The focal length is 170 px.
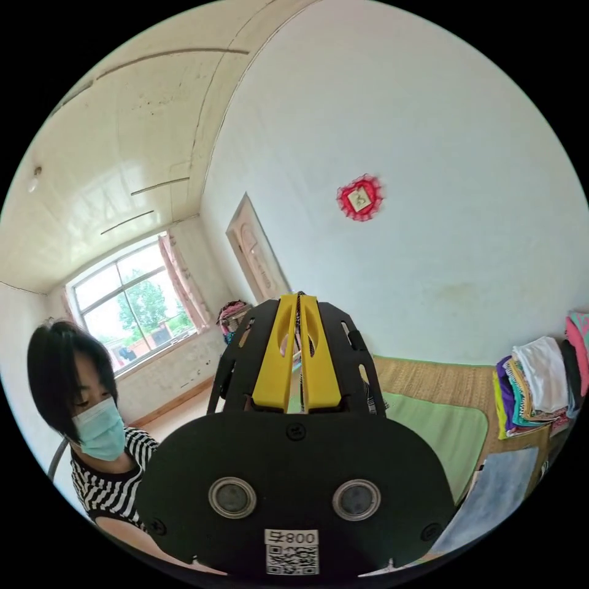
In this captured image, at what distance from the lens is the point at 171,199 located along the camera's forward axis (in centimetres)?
188.6

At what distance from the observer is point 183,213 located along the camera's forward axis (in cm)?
241.6

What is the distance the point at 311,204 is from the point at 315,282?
585 mm

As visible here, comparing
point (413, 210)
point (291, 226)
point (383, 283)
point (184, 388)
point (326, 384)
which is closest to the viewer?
point (326, 384)

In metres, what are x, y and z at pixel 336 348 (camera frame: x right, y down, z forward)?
(0.019, 0.023, 0.078)

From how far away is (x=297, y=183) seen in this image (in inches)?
39.05

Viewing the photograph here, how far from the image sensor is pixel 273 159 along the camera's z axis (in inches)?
40.29

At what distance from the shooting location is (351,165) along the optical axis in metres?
0.691

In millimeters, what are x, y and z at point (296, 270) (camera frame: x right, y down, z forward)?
(-4, -238, 1441)

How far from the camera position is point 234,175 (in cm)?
145.9

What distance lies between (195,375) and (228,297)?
1.487 meters

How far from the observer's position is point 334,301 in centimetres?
125.5

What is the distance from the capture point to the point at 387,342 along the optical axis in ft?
3.368

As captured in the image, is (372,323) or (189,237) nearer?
(372,323)

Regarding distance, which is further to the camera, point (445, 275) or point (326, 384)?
point (445, 275)

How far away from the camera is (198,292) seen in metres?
2.618

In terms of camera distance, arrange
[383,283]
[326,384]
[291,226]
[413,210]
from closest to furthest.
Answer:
[326,384] < [413,210] < [383,283] < [291,226]

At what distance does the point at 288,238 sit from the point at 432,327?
1181 mm

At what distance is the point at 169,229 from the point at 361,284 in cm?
320.2

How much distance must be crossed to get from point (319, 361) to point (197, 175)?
280.1 centimetres

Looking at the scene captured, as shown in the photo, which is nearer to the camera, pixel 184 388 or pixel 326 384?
pixel 326 384

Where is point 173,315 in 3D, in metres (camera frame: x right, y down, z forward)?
(-2.130, 0.289, 2.516)

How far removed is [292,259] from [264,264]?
0.527 meters
